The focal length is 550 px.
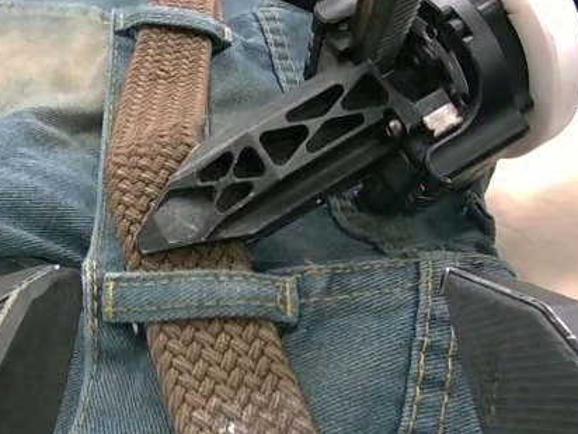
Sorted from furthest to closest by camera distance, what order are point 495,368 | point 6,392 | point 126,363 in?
point 126,363
point 495,368
point 6,392

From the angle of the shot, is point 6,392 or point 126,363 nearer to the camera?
point 6,392

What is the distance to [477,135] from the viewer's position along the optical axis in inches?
5.14

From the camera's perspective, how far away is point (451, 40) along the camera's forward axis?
0.420ft

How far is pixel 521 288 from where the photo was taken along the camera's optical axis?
0.268 ft

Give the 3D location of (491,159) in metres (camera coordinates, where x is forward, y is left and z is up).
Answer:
(0.135, -0.047, 0.013)

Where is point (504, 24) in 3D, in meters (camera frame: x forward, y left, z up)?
(0.129, -0.047, 0.042)

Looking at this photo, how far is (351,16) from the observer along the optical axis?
127mm

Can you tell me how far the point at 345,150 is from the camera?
129mm

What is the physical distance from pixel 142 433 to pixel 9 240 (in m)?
0.053

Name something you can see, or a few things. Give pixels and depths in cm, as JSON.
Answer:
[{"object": "belt", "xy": [225, 415], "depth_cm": 10.6}]

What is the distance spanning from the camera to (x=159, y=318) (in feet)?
0.374

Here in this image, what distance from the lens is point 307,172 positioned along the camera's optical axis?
126mm

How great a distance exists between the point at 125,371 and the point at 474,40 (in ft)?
0.345

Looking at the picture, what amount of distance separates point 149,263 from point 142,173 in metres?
0.023

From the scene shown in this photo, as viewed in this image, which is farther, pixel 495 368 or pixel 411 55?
pixel 411 55

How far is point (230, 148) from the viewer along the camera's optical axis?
0.121 m

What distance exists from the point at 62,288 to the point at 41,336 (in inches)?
0.69
